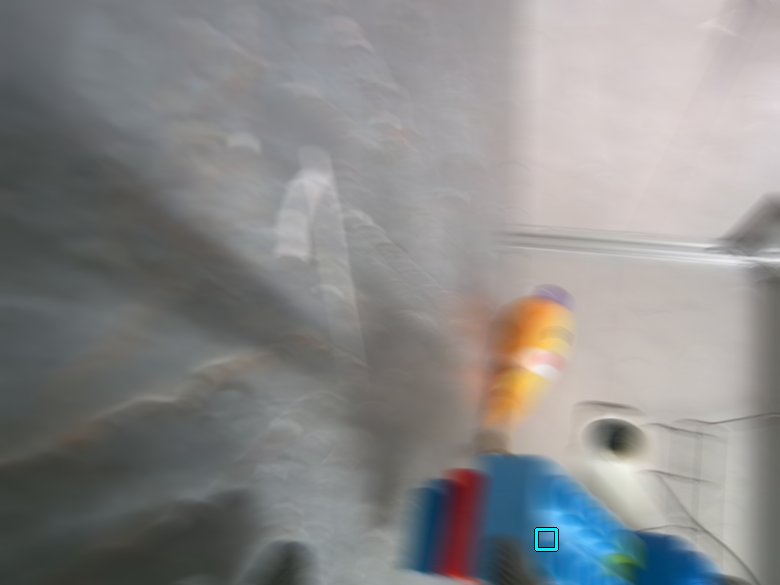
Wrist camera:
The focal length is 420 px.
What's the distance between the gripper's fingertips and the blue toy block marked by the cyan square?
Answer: 6.4cm
